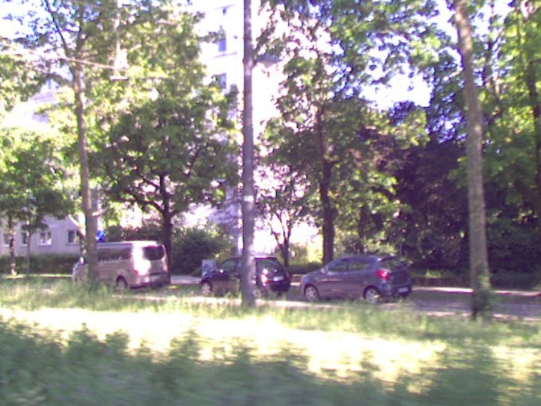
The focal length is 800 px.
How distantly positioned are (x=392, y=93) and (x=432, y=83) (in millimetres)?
1638

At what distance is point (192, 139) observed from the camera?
34.6 meters

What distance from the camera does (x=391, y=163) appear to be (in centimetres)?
3644

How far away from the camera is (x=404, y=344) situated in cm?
1200

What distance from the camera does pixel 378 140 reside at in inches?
1463

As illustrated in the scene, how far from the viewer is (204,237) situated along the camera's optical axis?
52361 millimetres

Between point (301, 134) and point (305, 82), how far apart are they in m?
3.96

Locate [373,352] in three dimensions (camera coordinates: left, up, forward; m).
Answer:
(-1.27, -1.80, 9.92)

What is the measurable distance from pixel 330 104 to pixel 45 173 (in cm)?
1895

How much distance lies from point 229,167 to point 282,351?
28.5 metres

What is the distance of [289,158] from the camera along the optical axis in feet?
103

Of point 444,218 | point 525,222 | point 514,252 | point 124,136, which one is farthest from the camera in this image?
point 444,218

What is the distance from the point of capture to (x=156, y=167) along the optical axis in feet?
127

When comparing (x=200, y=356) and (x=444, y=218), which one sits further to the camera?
(x=444, y=218)

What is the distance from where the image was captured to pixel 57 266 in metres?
57.7

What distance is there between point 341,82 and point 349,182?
13.1 ft

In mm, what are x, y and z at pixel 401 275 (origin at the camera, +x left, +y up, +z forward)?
(-4108, -2198, 25189)

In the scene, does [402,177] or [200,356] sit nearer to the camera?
[200,356]

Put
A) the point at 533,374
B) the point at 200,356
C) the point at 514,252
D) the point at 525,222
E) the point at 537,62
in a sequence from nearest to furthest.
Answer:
the point at 533,374 → the point at 200,356 → the point at 537,62 → the point at 514,252 → the point at 525,222

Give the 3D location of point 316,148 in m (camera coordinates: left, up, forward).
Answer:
(-1.78, 2.01, 30.83)

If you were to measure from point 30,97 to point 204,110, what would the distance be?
8.40 meters

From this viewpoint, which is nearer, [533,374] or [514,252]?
[533,374]

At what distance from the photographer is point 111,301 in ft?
61.0
